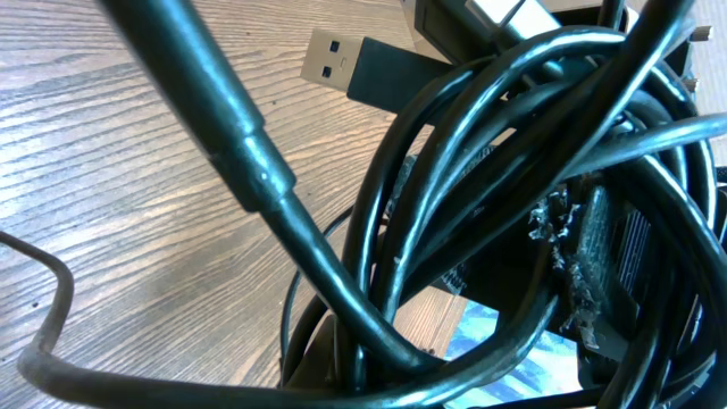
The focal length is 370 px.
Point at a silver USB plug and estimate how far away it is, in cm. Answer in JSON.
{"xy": [332, 55], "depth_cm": 8.7}
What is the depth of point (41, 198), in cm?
23.7
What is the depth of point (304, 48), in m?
0.496
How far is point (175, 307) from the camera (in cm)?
29.3
